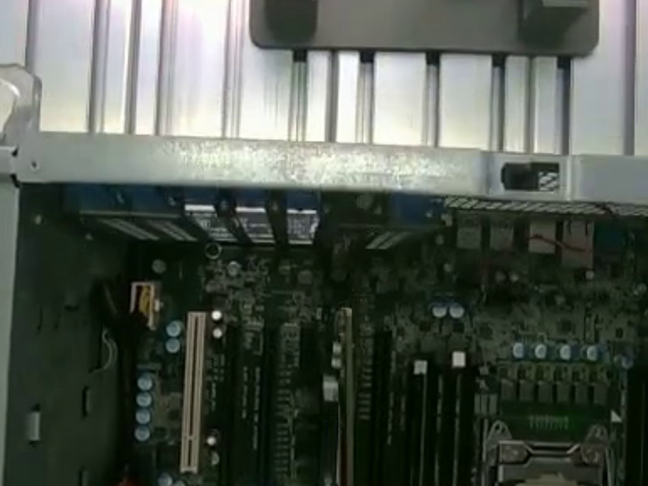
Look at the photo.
Determine the distance from pixel (187, 274) to the green motherboard @ (278, 429).
(a) 7 centimetres (b) 10 centimetres

b

camera to the green motherboard @ (278, 429) distance pls
(a) 135 centimetres (b) 262 centimetres (c) 70 centimetres (d) 36 centimetres

d

Report the depth value at pixel (248, 108).
(a) 13 centimetres (b) 40 centimetres (c) 22 centimetres

b

